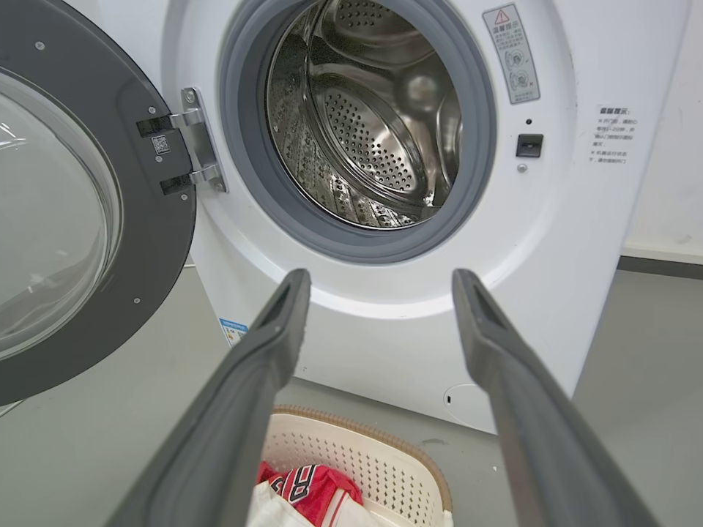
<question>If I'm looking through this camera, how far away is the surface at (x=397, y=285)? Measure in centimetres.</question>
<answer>49.6cm</answer>
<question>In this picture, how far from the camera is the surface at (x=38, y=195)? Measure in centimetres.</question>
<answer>39.3cm</answer>
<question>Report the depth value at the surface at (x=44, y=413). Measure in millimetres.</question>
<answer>768mm</answer>
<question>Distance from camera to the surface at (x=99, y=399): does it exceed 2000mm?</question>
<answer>no</answer>
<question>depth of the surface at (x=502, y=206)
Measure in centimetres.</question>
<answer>37.9cm</answer>
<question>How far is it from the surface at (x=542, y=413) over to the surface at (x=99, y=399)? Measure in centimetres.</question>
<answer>94.5cm</answer>
